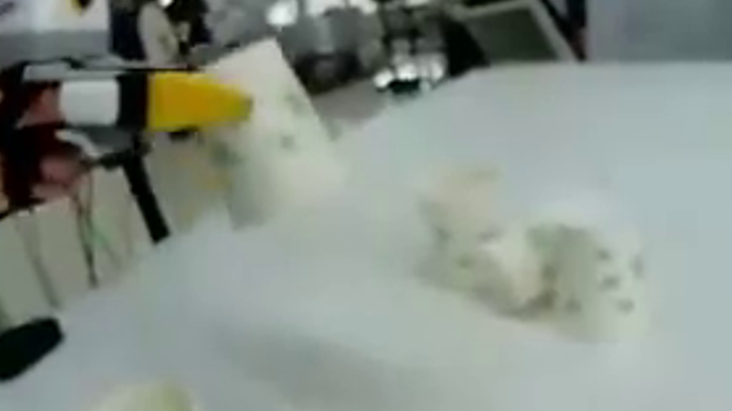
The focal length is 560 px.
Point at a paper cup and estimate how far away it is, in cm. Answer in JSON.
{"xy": [277, 156], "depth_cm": 26.2}
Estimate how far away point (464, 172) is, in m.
0.461
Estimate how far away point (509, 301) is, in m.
0.396
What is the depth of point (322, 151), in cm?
27.3
